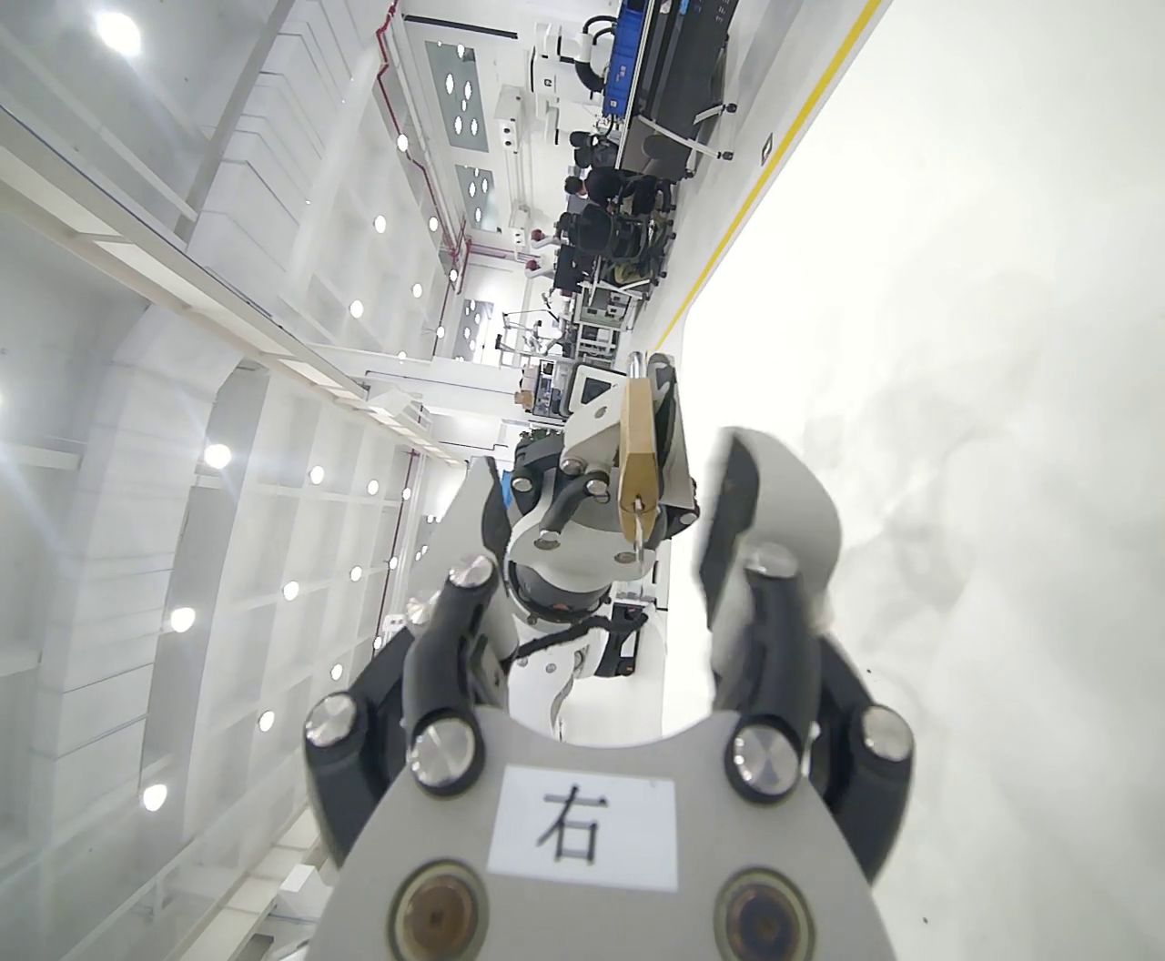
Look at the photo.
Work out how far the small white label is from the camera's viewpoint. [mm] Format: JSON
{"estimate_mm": 61}
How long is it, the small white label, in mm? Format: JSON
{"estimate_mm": 27}
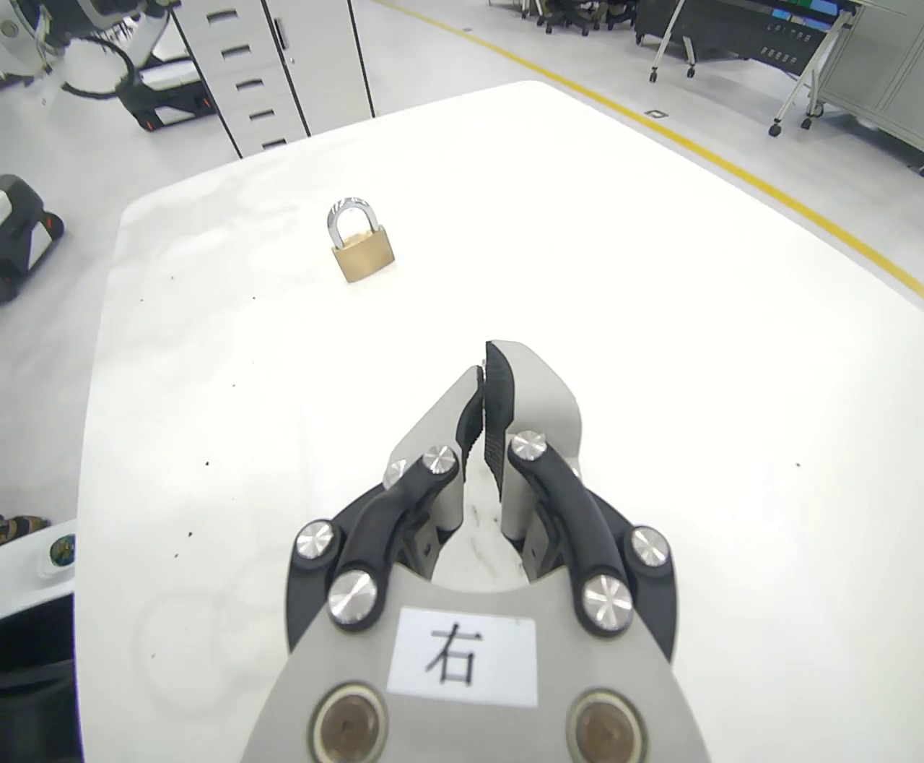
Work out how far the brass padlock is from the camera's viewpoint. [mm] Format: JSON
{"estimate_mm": 275}
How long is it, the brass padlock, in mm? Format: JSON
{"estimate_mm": 60}
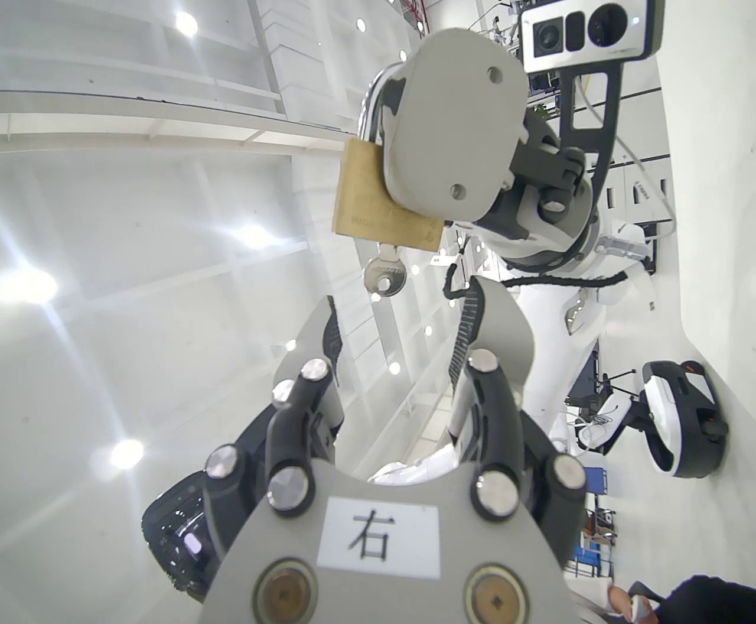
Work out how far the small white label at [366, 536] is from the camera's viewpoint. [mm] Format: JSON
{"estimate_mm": 57}
